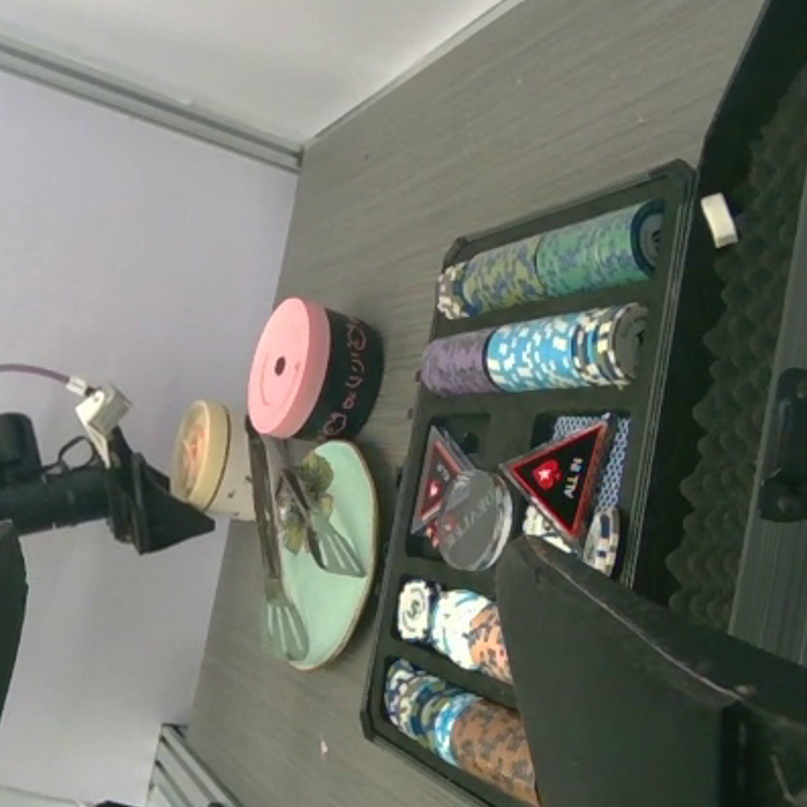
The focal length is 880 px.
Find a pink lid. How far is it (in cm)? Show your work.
Position in the image: (289, 364)
Endpoints: (273, 436), (304, 301)
Size in the image = √((304 - 273)² + (436 - 301)²) = 139 px
Real size ≈ 11.8 cm
Depth = focal length · real size / size in the image = 880 · 11.8 / 139 = 74.7 cm
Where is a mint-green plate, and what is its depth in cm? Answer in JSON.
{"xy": [332, 594], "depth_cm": 72.1}
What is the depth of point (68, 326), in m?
1.024
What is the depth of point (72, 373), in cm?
102.9
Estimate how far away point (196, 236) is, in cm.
108.0
